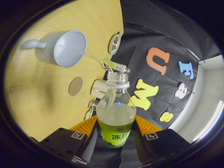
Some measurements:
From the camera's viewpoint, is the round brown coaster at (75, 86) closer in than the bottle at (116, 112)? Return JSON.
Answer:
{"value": false}
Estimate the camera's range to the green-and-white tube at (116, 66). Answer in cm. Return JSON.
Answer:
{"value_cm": 51.1}
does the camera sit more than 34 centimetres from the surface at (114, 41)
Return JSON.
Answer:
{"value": true}
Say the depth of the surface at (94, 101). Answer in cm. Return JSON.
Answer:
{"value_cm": 68.7}
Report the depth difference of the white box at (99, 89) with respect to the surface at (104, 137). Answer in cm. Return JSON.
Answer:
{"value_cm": 42.5}
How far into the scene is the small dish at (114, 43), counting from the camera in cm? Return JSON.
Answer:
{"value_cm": 60.0}
